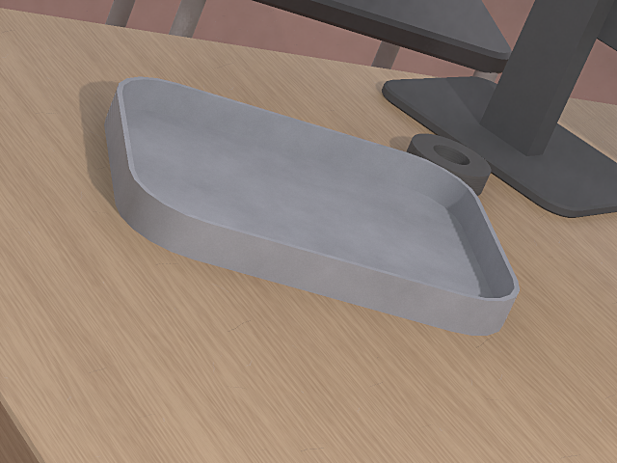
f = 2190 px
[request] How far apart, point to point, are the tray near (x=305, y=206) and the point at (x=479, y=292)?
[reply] 0.14 m
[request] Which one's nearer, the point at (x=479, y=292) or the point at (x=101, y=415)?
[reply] the point at (x=101, y=415)
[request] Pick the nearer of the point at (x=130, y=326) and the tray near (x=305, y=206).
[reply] the point at (x=130, y=326)
